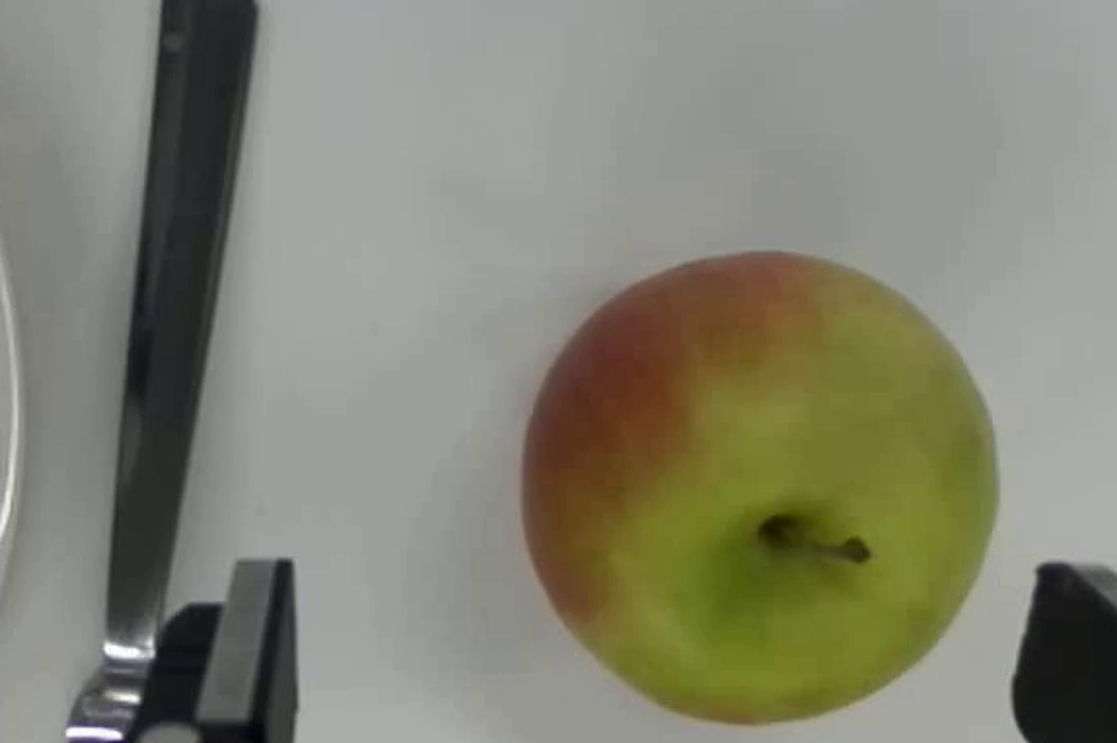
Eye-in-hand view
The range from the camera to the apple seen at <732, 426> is 6.9in.
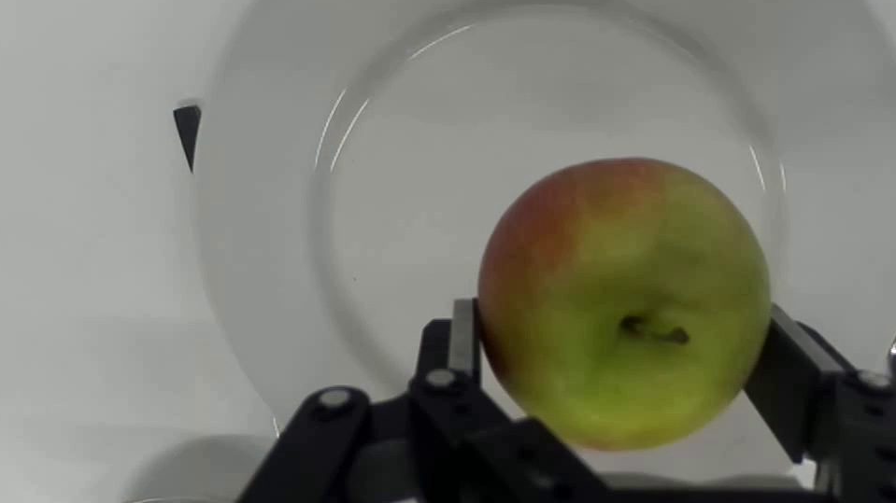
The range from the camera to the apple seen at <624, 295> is 5.2in.
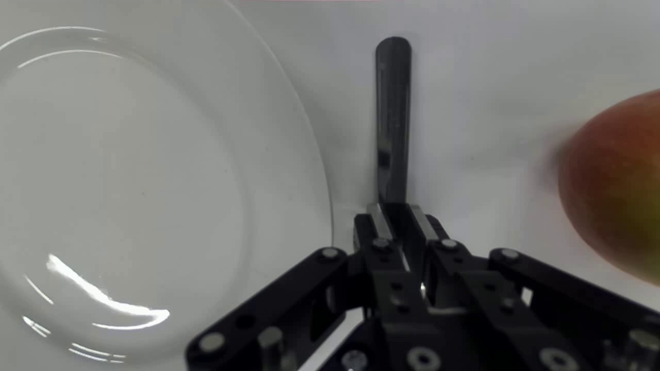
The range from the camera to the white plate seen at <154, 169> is 7.3in.
